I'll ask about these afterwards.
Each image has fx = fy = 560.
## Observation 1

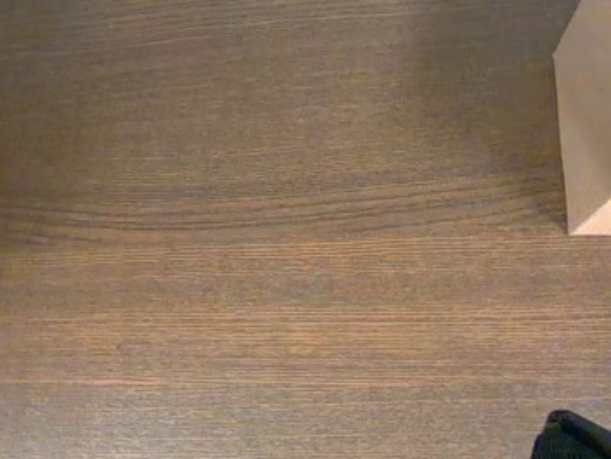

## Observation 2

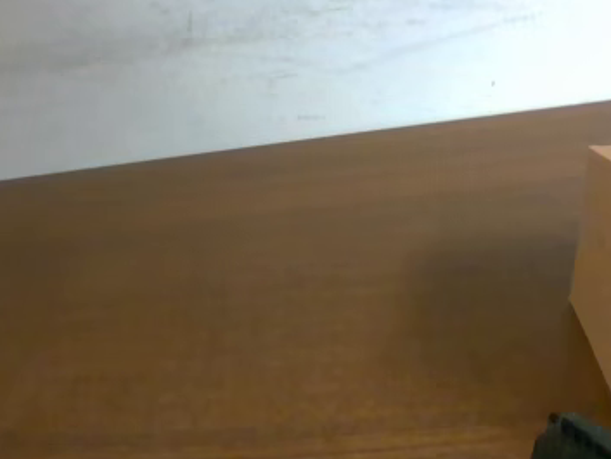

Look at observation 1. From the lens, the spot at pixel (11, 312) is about 400 mm away.
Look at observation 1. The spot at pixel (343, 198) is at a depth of 394 mm.
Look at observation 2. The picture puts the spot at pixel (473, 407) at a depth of 293 mm.
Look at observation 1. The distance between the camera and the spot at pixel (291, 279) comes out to 381 mm.
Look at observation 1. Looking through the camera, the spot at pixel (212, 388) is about 366 mm away.
